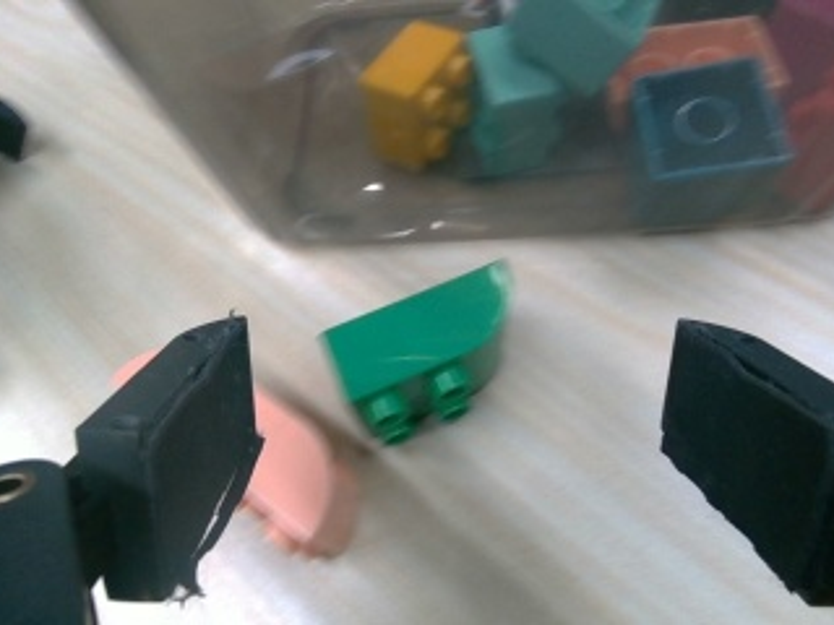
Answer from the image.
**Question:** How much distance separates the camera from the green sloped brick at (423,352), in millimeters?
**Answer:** 131 mm

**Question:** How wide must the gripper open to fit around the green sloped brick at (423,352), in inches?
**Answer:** 1.5 in

